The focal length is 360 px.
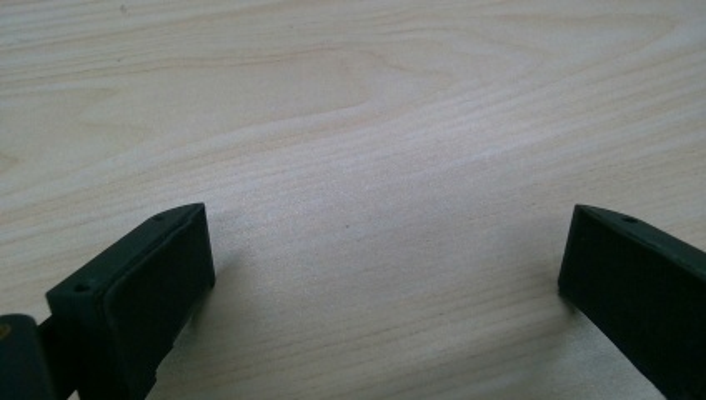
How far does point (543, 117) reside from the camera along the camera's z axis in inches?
4.85

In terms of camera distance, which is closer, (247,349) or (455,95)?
(247,349)

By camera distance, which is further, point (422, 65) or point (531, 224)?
point (422, 65)

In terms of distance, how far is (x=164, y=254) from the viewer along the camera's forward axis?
0.229ft

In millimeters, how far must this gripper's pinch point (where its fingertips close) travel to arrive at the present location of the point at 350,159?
23

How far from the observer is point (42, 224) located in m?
0.109

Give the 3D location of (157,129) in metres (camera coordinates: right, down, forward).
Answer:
(-0.067, -0.024, 0.123)

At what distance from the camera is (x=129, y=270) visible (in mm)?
62

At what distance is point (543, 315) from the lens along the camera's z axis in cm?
9.5

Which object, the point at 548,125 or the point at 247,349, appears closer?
the point at 247,349

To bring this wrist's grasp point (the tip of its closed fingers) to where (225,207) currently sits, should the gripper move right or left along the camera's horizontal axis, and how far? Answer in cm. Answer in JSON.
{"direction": "left", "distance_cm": 4.9}

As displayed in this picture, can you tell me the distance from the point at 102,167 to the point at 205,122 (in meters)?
0.036

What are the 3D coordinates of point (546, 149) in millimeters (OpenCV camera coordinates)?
(63, -17, 118)

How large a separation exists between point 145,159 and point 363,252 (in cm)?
7.8

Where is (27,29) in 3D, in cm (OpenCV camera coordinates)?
(-13.1, -6.9, 14.4)

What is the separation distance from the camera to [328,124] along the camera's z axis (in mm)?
123

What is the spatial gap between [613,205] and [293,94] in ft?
0.359

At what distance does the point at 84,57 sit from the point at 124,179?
0.200 feet

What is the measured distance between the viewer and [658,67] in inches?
5.22

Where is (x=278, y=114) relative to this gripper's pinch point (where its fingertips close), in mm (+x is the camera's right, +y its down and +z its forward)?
(-35, -37, 12)

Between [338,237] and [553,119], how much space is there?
0.084 metres

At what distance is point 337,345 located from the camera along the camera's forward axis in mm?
93

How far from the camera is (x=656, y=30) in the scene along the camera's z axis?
0.141 m

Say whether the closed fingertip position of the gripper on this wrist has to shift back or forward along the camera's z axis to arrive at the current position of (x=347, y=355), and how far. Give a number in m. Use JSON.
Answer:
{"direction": "back", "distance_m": 0.022}

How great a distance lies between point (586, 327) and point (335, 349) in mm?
66
